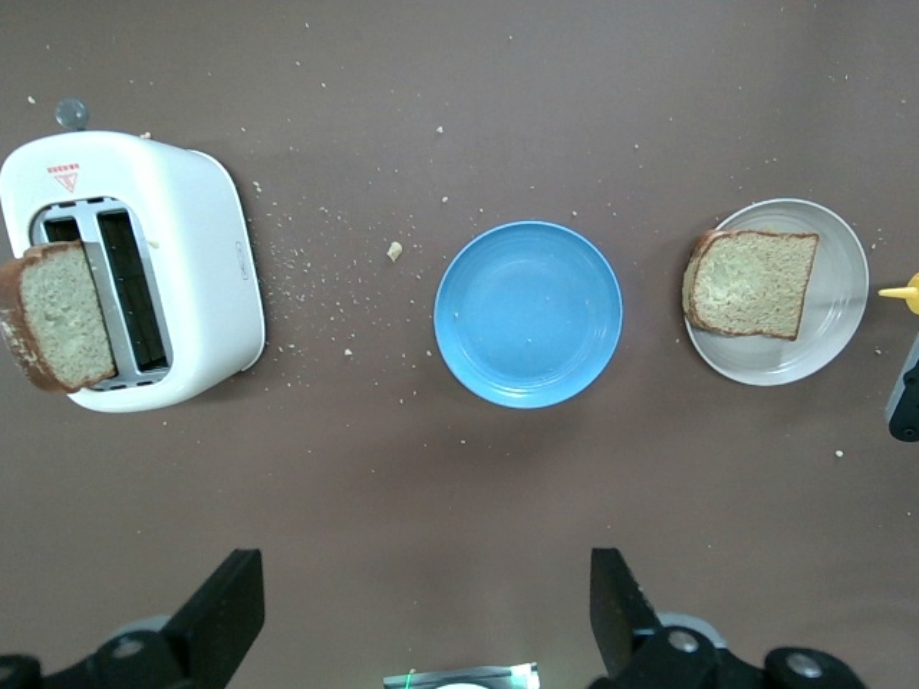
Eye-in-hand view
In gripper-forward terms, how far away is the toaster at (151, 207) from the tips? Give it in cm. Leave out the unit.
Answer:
27.1
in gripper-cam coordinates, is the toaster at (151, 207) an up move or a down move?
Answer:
up
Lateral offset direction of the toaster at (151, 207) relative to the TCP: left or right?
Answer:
left
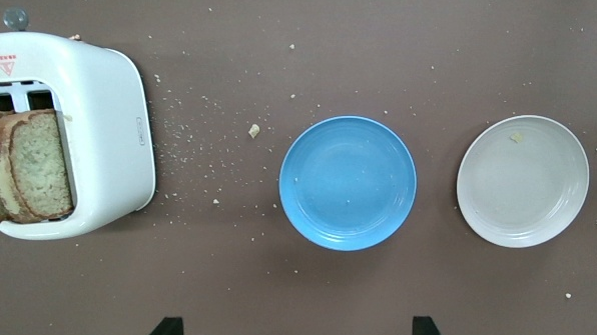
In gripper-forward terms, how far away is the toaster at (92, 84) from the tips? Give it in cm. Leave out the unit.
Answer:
27.0
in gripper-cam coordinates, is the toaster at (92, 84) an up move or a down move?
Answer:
up
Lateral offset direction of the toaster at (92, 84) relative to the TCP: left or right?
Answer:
left
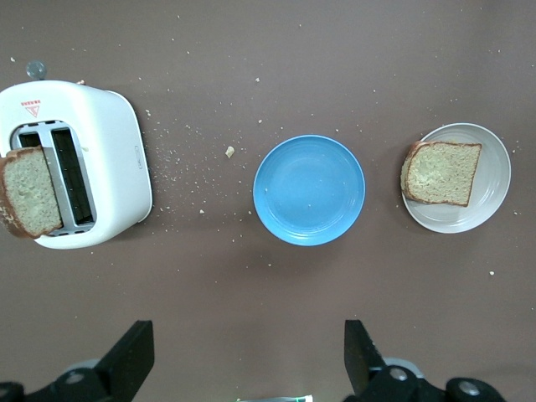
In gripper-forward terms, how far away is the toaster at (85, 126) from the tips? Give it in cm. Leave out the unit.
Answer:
25.8
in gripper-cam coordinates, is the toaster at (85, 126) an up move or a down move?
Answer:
up
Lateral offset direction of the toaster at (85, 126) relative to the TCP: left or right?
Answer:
left
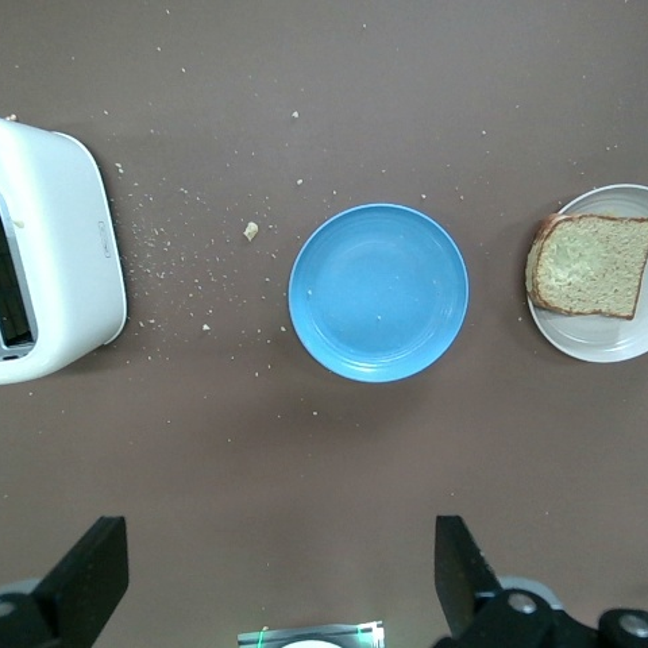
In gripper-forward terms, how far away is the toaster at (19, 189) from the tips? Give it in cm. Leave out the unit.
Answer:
26.1
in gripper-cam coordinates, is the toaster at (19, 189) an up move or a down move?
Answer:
up
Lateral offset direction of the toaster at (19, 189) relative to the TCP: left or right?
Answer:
left
